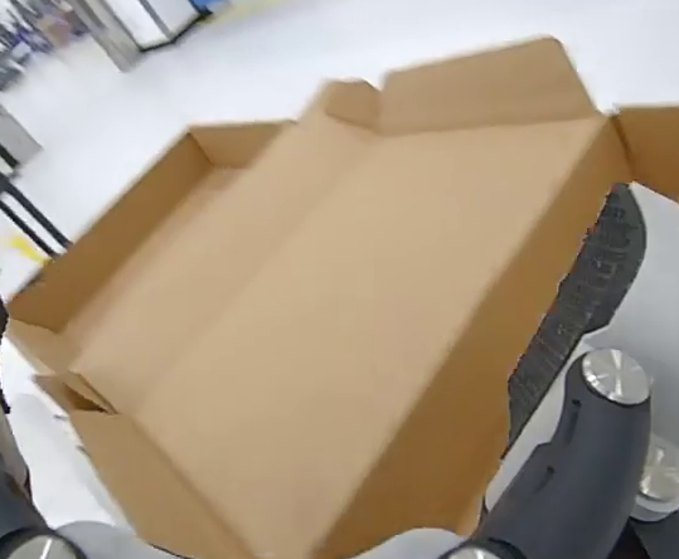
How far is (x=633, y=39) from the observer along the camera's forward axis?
5.556 ft

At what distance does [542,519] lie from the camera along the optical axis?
2.93 inches

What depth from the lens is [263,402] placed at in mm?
366

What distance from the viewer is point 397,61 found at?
2385 mm

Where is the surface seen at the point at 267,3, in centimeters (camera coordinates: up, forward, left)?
(193.0, 409.8, 56.2)

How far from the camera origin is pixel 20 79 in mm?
4931

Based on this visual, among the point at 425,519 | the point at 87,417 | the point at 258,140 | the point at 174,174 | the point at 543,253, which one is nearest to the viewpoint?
the point at 425,519

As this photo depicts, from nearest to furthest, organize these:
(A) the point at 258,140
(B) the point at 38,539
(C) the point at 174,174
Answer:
(B) the point at 38,539, (A) the point at 258,140, (C) the point at 174,174

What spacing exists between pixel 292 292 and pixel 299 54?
284.4cm

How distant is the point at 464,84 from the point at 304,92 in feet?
7.641

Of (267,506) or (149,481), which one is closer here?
(267,506)

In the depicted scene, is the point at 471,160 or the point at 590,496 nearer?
the point at 590,496

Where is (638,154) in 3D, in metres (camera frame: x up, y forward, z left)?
(0.073, 0.374, -0.176)

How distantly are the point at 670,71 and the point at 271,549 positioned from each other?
5.391ft

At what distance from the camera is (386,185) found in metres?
0.456

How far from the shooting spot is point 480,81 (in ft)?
1.375

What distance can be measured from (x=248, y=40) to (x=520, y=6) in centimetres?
202.1

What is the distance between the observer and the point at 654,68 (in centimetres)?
156.8

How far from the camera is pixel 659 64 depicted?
1.571 metres

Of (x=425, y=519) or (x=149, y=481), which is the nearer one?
(x=425, y=519)

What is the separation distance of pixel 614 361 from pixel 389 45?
2.620 m

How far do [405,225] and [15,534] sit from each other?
351 millimetres

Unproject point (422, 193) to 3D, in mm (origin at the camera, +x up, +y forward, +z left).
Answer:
(56, 421, -50)
